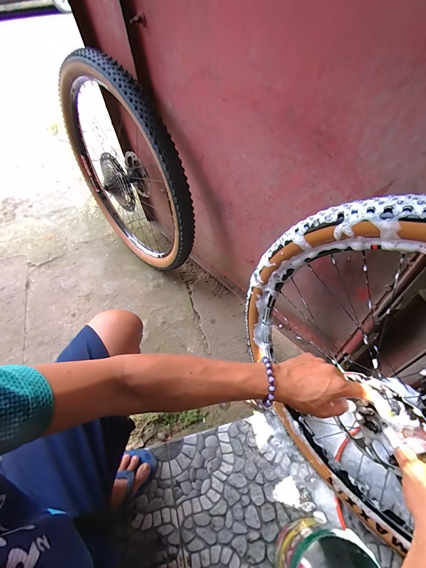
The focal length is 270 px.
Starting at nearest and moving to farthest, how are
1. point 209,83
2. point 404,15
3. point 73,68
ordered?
point 404,15, point 209,83, point 73,68

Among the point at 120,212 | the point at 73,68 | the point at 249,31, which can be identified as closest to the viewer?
the point at 249,31

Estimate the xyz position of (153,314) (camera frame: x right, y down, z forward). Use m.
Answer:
(-0.222, 0.113, 1.018)

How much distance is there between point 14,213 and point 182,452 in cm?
141.0

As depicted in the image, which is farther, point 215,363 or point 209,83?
point 209,83

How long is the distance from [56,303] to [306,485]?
101.9cm

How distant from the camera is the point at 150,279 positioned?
111.6cm

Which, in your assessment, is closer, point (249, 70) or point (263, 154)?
point (249, 70)

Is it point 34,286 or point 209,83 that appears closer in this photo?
point 209,83

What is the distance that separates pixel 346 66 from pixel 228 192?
14.13 inches

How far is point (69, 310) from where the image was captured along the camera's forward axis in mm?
1048

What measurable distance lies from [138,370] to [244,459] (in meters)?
0.528

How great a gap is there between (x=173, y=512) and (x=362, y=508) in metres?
0.425

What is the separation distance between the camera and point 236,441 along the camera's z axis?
739 millimetres

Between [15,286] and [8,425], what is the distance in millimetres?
1096

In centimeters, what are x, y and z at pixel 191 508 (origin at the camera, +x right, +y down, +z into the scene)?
(-5.1, 54.3, 66.3)

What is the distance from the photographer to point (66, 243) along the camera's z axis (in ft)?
4.096

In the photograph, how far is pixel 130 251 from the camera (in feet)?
3.967

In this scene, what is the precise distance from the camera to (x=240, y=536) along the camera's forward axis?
2.075ft

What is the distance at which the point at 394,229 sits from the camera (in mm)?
337

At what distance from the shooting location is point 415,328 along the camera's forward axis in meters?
0.573

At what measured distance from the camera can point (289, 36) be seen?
14.43 inches

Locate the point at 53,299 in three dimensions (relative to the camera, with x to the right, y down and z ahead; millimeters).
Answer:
(-629, 60, 1087)
